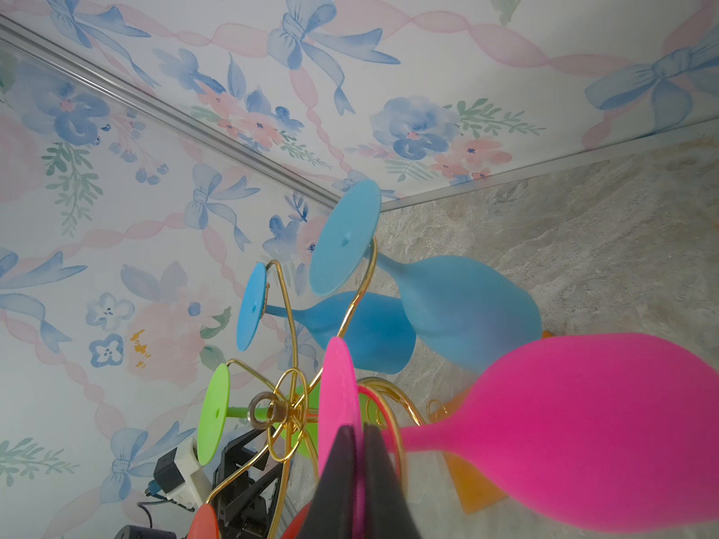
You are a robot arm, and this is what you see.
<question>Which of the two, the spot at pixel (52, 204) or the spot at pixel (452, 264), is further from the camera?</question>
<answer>The spot at pixel (52, 204)</answer>
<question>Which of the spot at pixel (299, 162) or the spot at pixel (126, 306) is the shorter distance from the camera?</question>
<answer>The spot at pixel (126, 306)</answer>
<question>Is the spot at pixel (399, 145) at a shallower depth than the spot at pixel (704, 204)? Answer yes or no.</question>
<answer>No</answer>
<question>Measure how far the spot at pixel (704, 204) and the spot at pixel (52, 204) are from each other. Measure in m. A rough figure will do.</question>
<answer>0.95 meters</answer>
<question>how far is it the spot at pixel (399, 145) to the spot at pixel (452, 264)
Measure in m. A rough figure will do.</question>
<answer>0.39 meters</answer>
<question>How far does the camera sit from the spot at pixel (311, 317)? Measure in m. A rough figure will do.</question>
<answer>0.29 meters</answer>
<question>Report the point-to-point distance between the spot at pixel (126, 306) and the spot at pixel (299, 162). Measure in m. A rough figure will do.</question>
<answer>0.47 meters</answer>
